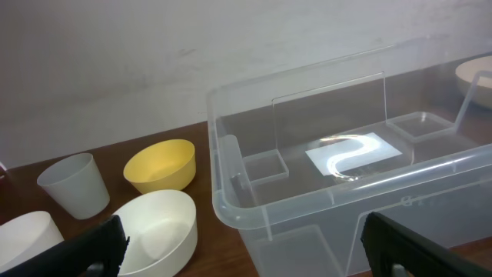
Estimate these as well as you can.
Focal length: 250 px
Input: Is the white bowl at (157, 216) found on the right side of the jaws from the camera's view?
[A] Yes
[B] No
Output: [B]
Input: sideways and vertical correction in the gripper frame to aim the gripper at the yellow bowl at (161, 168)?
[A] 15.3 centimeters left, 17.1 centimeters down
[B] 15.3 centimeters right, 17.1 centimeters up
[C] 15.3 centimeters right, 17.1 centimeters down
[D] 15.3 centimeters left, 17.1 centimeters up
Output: [A]
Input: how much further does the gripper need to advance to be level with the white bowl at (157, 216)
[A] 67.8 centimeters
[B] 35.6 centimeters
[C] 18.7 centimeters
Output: [C]
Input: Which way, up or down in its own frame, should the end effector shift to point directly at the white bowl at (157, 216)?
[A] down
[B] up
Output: [A]
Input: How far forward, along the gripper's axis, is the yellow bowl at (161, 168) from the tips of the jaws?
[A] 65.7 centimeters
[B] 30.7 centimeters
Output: [B]
